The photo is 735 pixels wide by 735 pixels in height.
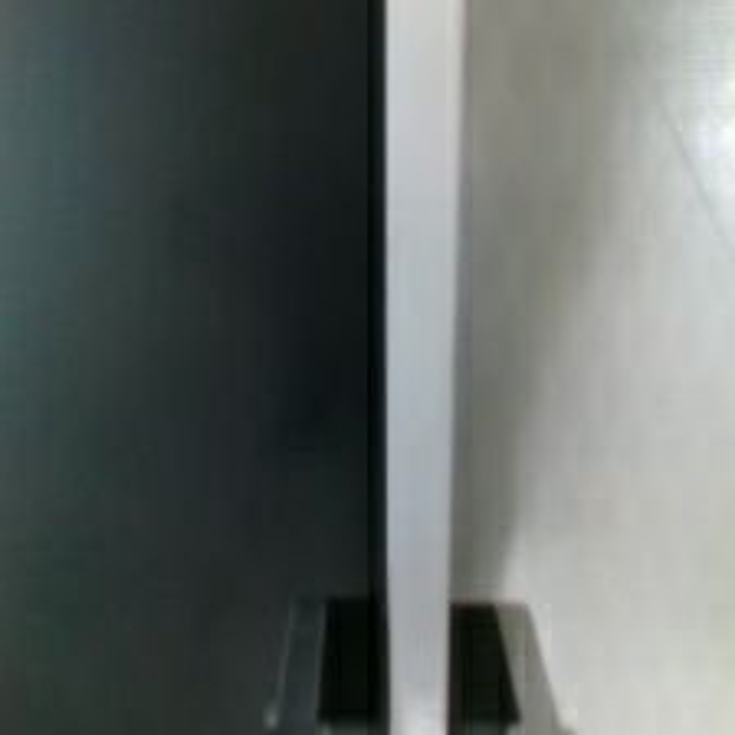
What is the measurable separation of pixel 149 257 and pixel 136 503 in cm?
2.9

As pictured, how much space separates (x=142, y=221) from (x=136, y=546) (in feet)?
0.126

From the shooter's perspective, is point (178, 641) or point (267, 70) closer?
point (267, 70)

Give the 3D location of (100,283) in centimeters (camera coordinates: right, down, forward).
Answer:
(-5.1, -0.8, 9.7)

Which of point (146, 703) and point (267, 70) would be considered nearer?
point (267, 70)

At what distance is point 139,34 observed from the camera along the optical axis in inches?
3.49

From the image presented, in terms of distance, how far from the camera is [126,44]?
0.089m

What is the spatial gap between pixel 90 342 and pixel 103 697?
0.047 meters

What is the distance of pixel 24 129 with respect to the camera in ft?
0.303

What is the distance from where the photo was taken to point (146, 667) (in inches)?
4.43

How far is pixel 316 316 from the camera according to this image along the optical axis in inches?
3.78

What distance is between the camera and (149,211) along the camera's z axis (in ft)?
0.309

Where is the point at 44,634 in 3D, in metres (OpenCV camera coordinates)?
(-0.071, 0.033, 0.112)

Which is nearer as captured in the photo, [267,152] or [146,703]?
[267,152]

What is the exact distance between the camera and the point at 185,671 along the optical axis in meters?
0.112

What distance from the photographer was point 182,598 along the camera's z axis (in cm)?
10.9

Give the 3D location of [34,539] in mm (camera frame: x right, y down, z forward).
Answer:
(-70, 21, 108)

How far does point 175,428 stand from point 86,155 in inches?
1.25

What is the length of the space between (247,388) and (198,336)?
0.011 metres

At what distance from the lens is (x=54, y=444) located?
0.104 metres

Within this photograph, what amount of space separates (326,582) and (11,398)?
6.5 cm
